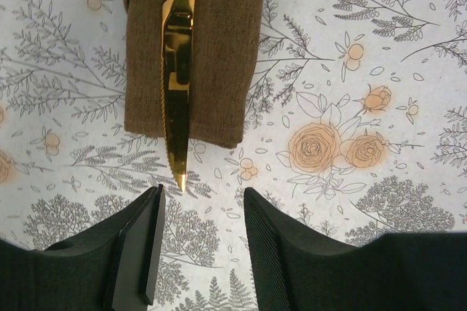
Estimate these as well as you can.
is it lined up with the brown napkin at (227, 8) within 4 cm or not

no

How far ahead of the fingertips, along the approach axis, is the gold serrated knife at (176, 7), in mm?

84 mm

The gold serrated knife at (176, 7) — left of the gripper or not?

yes

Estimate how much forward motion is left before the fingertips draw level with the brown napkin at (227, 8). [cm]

8.2 cm

